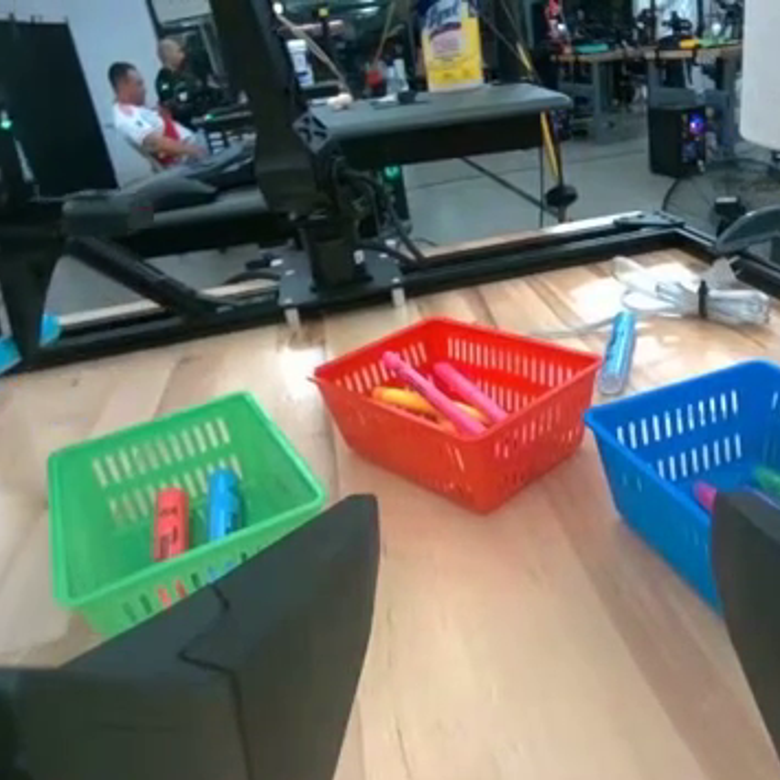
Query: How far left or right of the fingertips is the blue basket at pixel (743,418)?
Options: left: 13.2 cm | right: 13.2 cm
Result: right: 13.2 cm
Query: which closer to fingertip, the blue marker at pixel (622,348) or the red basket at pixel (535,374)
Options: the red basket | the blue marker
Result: the red basket
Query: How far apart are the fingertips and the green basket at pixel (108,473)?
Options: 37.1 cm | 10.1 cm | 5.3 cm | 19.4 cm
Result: 37.1 cm
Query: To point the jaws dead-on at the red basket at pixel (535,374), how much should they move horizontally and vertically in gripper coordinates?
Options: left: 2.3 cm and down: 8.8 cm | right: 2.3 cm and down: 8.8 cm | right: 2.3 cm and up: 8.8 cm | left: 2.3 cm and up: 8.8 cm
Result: right: 2.3 cm and down: 8.8 cm
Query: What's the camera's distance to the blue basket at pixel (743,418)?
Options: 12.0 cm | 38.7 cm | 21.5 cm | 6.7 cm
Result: 38.7 cm
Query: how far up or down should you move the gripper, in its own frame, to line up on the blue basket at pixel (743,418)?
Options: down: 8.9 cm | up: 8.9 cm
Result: down: 8.9 cm
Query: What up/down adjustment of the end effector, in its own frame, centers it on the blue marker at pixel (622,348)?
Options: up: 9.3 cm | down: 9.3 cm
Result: down: 9.3 cm
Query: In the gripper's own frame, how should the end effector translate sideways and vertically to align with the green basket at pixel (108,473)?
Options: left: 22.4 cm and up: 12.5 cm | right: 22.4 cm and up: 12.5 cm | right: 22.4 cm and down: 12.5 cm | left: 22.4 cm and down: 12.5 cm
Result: left: 22.4 cm and down: 12.5 cm
